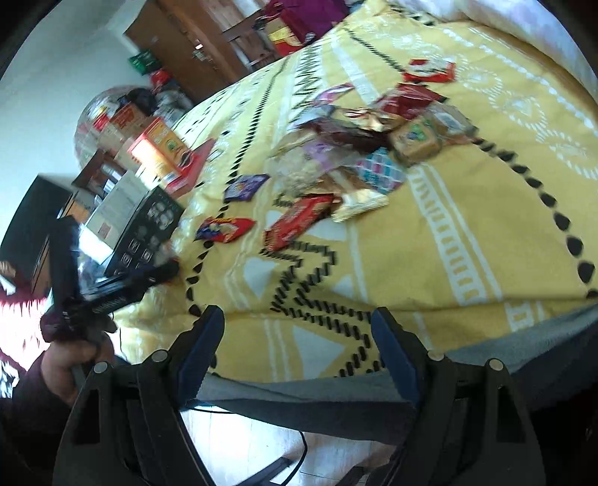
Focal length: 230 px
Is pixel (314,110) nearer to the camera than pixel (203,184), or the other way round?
Pixel (314,110)
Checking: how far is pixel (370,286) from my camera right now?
0.130 m
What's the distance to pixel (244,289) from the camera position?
0.170 m
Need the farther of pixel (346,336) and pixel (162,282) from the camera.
Pixel (162,282)
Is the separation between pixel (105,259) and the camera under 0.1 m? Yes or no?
No
